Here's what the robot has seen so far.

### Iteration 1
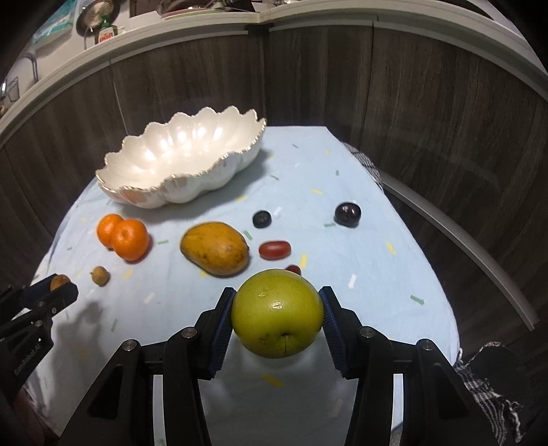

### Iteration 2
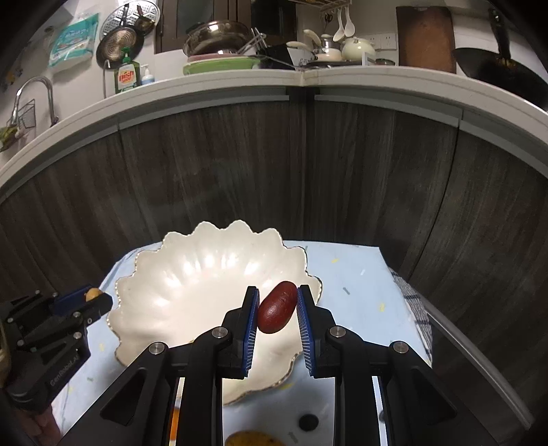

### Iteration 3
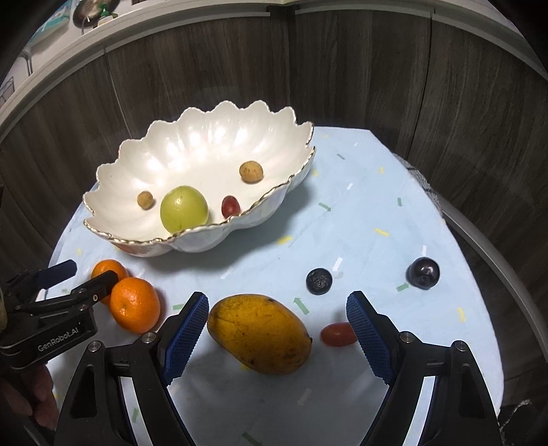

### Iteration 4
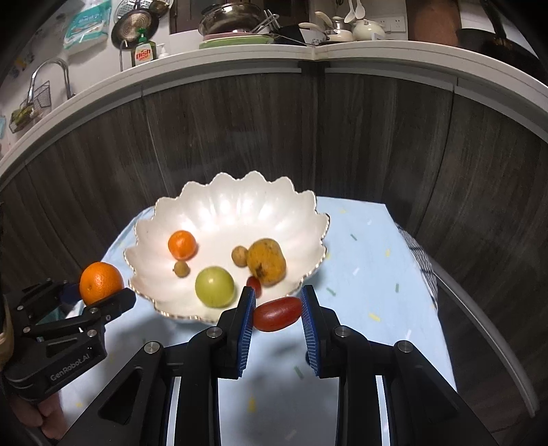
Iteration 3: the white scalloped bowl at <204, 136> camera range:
0.300m.
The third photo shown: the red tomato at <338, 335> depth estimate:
0.129m.
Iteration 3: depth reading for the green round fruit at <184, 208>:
0.172m.
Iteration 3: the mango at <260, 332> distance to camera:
0.115m.
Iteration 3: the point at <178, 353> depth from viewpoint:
0.072m.
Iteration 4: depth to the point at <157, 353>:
0.058m.
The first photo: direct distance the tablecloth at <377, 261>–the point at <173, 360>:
0.191m.
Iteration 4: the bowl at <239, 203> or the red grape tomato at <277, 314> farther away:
The bowl.
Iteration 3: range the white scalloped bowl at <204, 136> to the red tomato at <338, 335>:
0.325m.
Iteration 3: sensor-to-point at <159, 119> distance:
0.378m.
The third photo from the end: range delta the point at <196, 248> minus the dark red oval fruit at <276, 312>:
0.235m.
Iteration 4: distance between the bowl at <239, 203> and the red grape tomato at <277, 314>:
0.297m.
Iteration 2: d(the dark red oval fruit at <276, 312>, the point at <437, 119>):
0.334m.
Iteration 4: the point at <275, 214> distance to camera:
0.352m.
